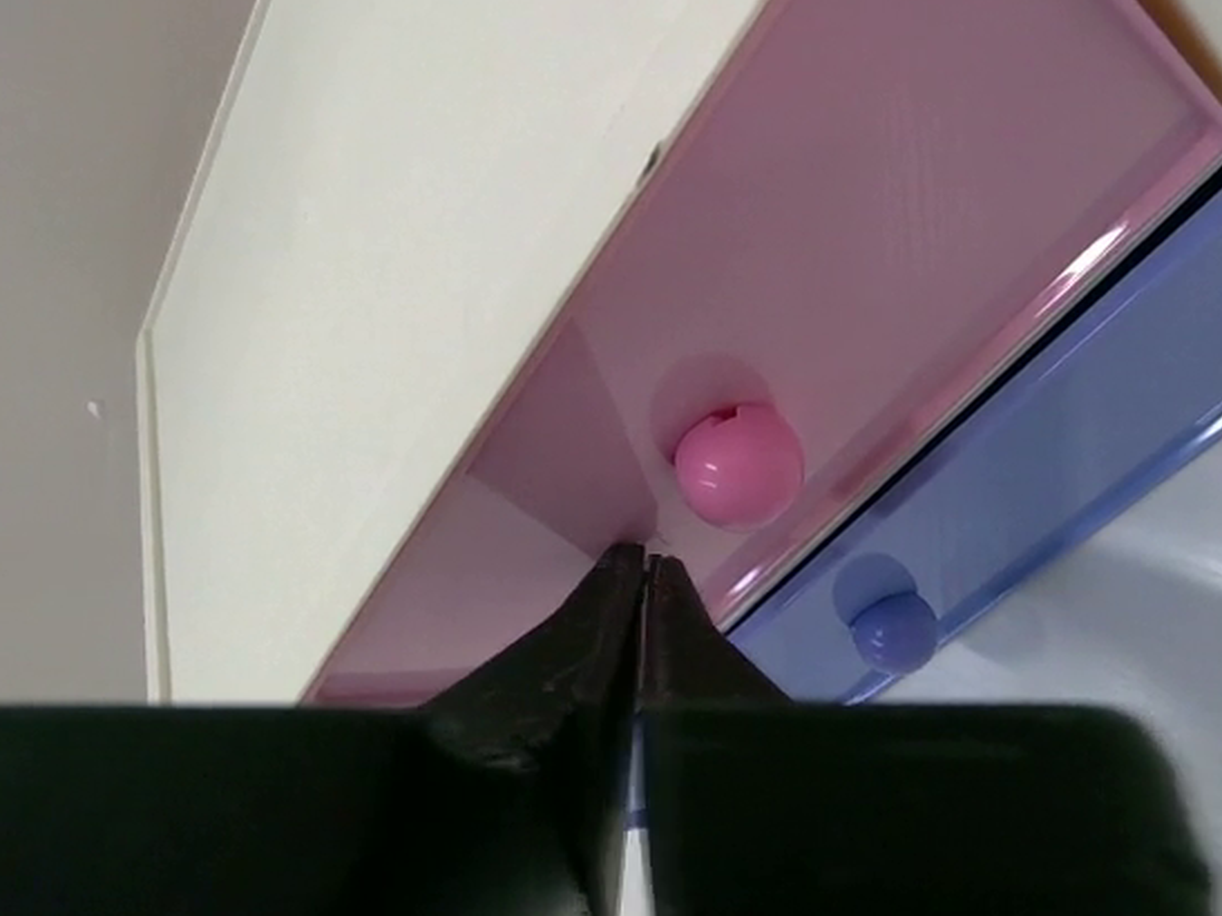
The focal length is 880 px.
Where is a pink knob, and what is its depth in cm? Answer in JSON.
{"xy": [738, 463], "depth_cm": 12.2}
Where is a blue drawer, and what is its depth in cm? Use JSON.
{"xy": [1104, 418], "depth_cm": 16.7}
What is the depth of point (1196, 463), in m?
0.190
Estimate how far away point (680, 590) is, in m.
0.120
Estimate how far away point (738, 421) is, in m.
0.122
